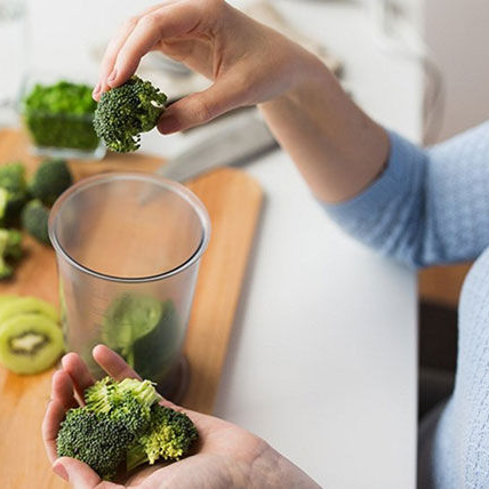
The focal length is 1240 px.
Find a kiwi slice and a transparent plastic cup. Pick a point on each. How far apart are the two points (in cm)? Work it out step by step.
Kiwi slice: pixel (17, 310), depth ≈ 83.0 cm
Transparent plastic cup: pixel (128, 270), depth ≈ 83.9 cm
Gap in the image plane ≈ 7.9 cm
Depth gap = 83.9 - 83.0 = 0.9 cm
Straight-line distance = √(gap in the image plane² + depth gap²) = √(7.9² + 0.9²) = 8.0 cm
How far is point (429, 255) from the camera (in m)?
0.874
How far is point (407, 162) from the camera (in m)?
0.863
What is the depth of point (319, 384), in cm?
81.7
